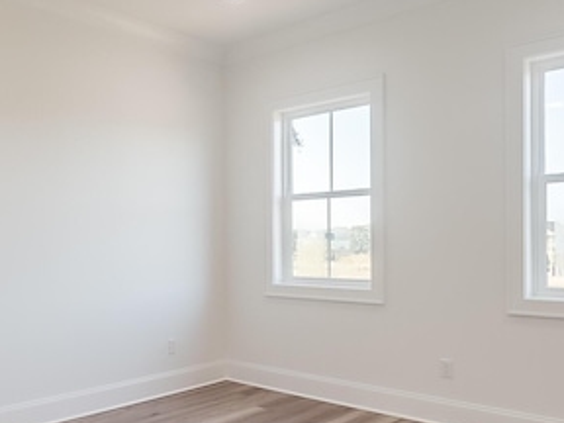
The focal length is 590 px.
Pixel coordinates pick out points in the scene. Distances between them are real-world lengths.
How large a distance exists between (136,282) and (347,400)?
176 centimetres

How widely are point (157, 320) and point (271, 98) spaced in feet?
6.51

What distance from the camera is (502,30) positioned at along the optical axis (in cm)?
398

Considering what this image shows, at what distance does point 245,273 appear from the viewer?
5024 mm

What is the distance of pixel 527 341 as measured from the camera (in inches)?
148

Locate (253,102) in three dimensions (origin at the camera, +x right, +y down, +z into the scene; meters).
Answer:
(-0.26, -0.88, 5.05)

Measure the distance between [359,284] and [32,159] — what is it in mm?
2473

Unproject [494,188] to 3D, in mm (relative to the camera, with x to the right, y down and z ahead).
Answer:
(1240, -115, 3938)

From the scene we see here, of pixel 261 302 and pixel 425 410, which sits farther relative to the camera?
pixel 261 302

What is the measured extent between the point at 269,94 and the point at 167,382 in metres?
2.43

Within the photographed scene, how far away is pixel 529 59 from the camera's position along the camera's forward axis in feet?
12.8

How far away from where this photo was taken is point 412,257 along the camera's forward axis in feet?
13.8

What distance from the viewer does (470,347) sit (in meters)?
3.95

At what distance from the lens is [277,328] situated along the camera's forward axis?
15.8ft

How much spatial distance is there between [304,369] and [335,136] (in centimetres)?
179

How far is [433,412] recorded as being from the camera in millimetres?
4015

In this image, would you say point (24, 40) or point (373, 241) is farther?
point (373, 241)

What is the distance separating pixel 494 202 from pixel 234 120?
2208mm

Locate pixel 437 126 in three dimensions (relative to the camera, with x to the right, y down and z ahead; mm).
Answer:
(960, -529, 4174)

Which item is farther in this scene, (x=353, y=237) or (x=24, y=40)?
(x=353, y=237)

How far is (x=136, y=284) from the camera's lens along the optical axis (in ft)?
14.1
